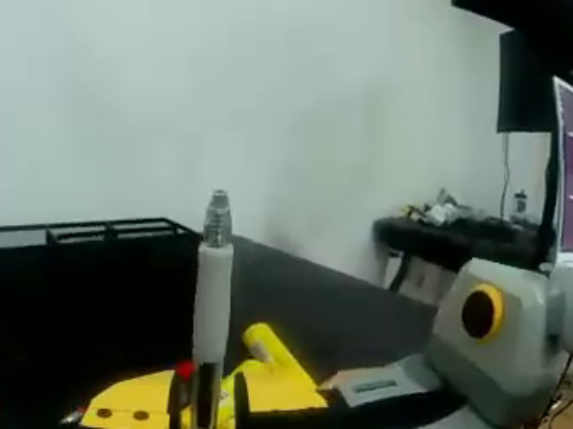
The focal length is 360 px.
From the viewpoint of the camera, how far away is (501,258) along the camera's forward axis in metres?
1.02

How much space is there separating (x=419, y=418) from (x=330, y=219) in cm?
93.9

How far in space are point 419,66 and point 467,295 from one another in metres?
1.44

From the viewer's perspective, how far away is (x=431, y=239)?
117.6cm

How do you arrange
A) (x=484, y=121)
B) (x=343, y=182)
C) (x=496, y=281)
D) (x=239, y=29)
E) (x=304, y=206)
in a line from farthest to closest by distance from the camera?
(x=484, y=121)
(x=343, y=182)
(x=304, y=206)
(x=239, y=29)
(x=496, y=281)

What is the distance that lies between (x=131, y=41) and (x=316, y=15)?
550 millimetres

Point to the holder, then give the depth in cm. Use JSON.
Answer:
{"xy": [84, 300], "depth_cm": 27.6}

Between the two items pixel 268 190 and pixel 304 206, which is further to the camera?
pixel 304 206

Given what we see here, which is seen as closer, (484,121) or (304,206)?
(304,206)

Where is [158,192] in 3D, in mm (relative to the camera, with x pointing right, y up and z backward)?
(-252, 44, -672)

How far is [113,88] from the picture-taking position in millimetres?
559

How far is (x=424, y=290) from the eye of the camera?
1483mm

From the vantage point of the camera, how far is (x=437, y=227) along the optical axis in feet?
4.14

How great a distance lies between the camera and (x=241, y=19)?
723 mm

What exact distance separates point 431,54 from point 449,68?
25.4cm

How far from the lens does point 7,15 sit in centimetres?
38.2

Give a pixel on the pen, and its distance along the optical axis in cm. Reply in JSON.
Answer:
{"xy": [209, 307], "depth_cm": 9.9}

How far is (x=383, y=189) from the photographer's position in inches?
50.40

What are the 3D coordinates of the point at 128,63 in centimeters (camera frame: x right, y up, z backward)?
(-28.0, 28.4, -56.8)
